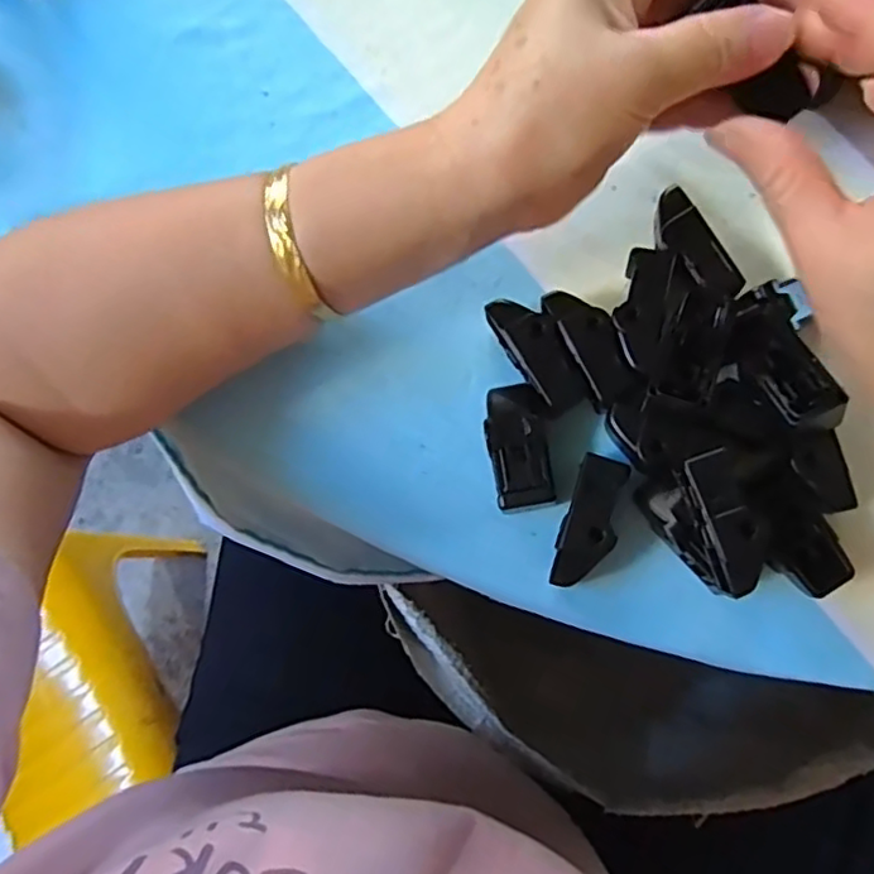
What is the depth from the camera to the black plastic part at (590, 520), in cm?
27.1
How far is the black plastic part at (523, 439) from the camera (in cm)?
27.9
